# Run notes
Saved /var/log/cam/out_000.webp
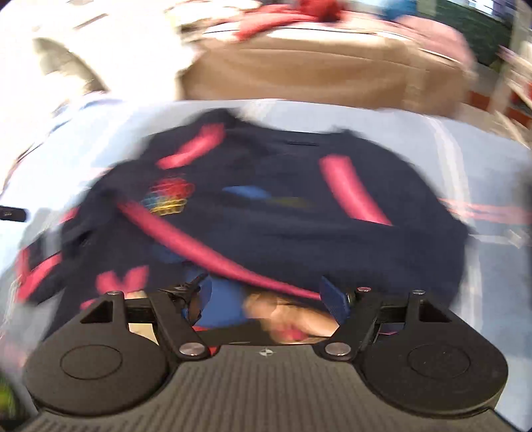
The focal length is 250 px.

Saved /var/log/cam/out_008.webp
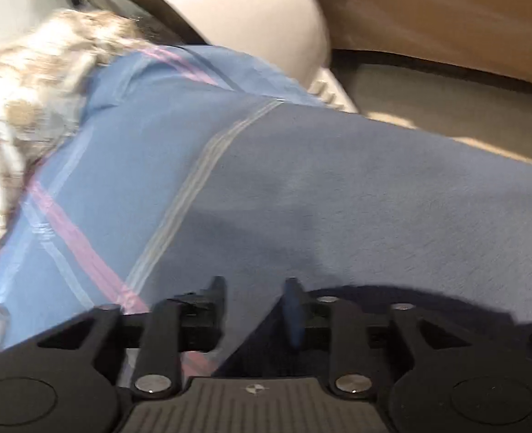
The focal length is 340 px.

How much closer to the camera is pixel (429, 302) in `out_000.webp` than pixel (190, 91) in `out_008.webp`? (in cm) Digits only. 29.4
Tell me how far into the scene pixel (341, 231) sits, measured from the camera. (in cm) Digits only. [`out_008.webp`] 22.1
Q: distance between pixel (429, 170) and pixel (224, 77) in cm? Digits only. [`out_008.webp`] 28.9
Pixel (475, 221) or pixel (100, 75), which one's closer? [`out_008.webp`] pixel (475, 221)
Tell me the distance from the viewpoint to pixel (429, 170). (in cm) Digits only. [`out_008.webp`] 21.2
